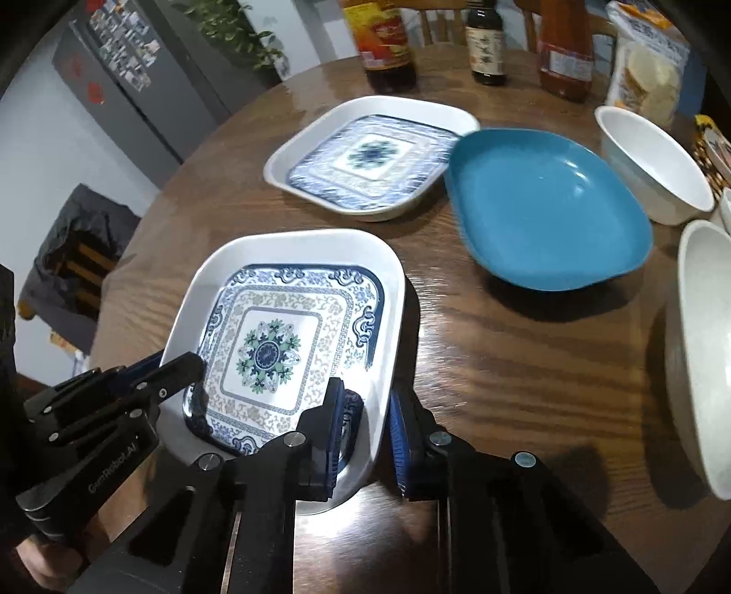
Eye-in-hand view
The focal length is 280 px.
Operator: Could you estimate how much farther the point at x=456, y=119 is from the camera than the point at x=313, y=293? Answer in m.
Robot: That's about 0.029 meters.
Operator: what is distance of the point at x=474, y=346 to the camera
Answer in m.
Robot: Somewhere near 0.141 meters.
Operator: Could you estimate how far the point at x=502, y=291 is from the camera? Answer in m.
Robot: Its depth is about 0.148 meters.
Operator: At what distance from the camera does the point at x=482, y=430 appear? Answer in m.
Robot: Its depth is about 0.123 meters.
Operator: What distance is the point at x=432, y=529 from the camera at? Answer in m.
Robot: It's roughly 0.108 meters from the lens.
